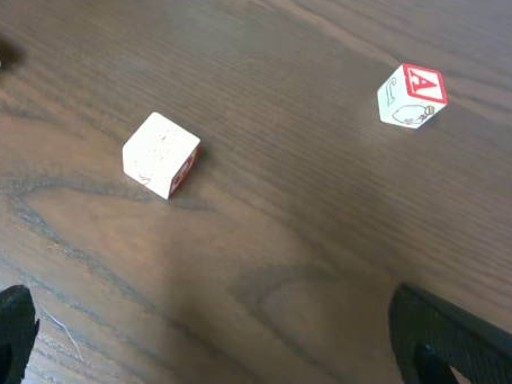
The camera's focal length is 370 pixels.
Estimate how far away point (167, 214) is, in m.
0.204
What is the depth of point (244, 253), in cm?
20.2
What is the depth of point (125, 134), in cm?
22.1
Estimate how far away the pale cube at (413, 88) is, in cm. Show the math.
Actual size ≈ 4.1 cm
Edge pixels: (406, 127), (418, 67)
Size in pixels = √((418 − 406)² + (127 − 67)²) = 61 px
Depth = focal length × actual size / size in pixels = 370 × 4.1 / 61 = 24.9 cm
